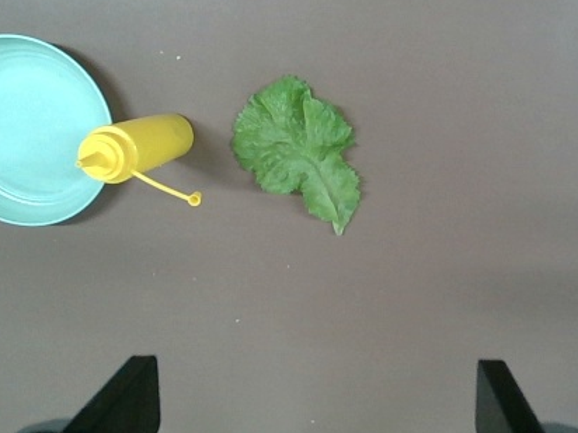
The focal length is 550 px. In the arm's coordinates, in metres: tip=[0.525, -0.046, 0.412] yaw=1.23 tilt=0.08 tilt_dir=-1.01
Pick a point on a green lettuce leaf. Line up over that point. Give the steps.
Green lettuce leaf: at (291, 136)
Where the gripper would land: (363, 162)
Gap right in the picture ~ -0.073 m
Gap up in the picture ~ 0.029 m
Picture right, in the arm's axes = (cos(yaw), sin(yaw)) = (cos(1.23), sin(1.23)) = (0.334, 0.942)
Picture up, in the arm's axes = (-sin(yaw), cos(yaw)) = (-0.942, 0.334)
Move = gap right * picture right + gap up * picture up = -0.073 * (0.334, 0.942) + 0.029 * (-0.942, 0.334) = (-0.052, -0.059) m
New position = tip + move = (0.525, -0.046) + (-0.052, -0.059) = (0.473, -0.105) m
Distance to move = sqrt((-0.052)**2 + (-0.059)**2) = 0.079 m
Already lined up (within 0.02 m)? 0.079 >= 0.02, so no
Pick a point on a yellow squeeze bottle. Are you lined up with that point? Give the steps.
Yellow squeeze bottle: at (117, 152)
Where the gripper would land: (363, 162)
Gap right in the picture ~ -0.190 m
Gap up in the picture ~ 0.031 m
Picture right, in the arm's axes = (cos(yaw), sin(yaw)) = (cos(1.23), sin(1.23)) = (0.334, 0.942)
Picture up, in the arm's axes = (-sin(yaw), cos(yaw)) = (-0.942, 0.334)
Move = gap right * picture right + gap up * picture up = -0.190 * (0.334, 0.942) + 0.031 * (-0.942, 0.334) = (-0.093, -0.169) m
New position = tip + move = (0.525, -0.046) + (-0.093, -0.169) = (0.432, -0.215) m
Distance to move = sqrt((-0.093)**2 + (-0.169)**2) = 0.193 m
Lined up (within 0.02 m)? 0.193 >= 0.02, so no
